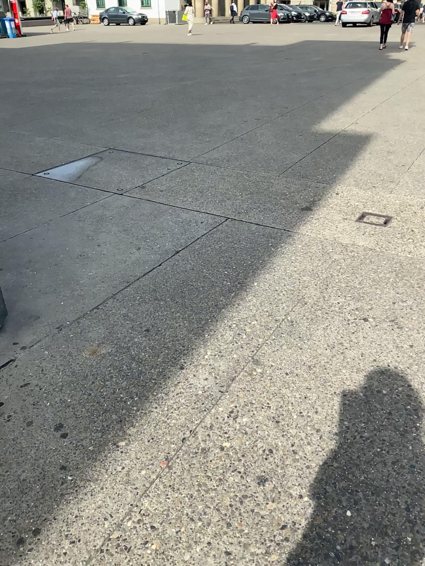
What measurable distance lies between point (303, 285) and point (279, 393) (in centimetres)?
98

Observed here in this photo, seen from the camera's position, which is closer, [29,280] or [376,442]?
[376,442]

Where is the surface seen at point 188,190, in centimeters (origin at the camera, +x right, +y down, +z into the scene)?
(-22, -82, 448)

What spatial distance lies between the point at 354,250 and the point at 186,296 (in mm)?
1319

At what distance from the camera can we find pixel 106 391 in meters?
2.11

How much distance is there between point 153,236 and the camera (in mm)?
3572

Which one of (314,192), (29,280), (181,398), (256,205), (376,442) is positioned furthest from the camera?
(314,192)

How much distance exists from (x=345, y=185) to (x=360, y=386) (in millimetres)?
2862

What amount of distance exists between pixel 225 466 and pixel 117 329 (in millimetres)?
1037

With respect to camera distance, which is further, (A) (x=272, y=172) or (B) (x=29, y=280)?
(A) (x=272, y=172)

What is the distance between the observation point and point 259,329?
8.22 feet

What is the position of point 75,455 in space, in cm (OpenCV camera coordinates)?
(-52, 69, 181)

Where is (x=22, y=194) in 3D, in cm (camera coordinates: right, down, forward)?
(-176, -77, 439)

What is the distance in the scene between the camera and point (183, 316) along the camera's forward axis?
8.60ft

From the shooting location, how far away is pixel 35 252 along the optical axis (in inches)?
132

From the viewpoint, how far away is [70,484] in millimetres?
1700

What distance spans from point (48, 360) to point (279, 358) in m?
1.12

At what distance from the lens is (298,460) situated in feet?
5.83

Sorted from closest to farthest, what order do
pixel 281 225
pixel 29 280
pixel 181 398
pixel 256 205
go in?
pixel 181 398, pixel 29 280, pixel 281 225, pixel 256 205

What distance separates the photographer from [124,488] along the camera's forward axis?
1681 mm

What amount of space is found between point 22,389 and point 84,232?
68.6 inches

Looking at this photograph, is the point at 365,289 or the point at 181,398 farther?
the point at 365,289

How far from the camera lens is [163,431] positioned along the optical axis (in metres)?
1.91
